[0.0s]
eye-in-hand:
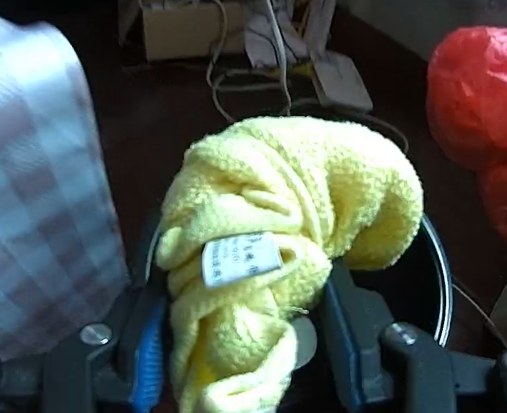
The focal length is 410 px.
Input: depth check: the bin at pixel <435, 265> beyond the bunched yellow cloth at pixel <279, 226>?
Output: Yes
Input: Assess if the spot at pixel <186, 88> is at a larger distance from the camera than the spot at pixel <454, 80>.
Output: Yes
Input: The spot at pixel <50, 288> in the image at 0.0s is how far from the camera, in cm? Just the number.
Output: 17.3
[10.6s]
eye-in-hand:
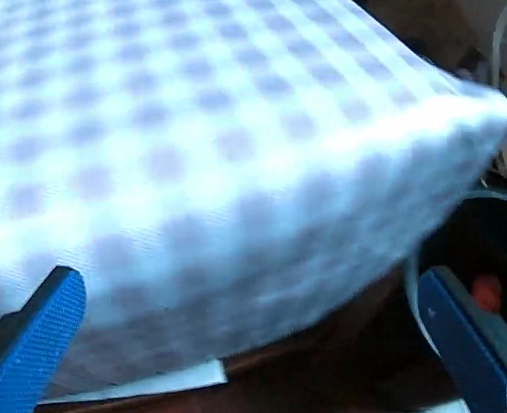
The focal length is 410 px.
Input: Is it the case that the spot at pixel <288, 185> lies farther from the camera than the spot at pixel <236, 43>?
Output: No
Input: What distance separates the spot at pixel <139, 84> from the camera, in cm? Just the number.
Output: 18.6
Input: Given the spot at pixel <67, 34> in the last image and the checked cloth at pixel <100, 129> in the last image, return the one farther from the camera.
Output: spot at pixel <67, 34> in the last image
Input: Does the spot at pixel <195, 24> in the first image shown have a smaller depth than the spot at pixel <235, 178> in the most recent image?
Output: No
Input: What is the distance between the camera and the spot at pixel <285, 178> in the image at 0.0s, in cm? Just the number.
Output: 10.2
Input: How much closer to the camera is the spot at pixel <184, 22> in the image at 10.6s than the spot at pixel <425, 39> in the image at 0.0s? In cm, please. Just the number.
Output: 48.3
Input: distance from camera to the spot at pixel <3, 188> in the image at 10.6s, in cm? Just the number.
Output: 14.6
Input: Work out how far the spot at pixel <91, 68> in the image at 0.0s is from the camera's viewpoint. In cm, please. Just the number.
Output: 70.6
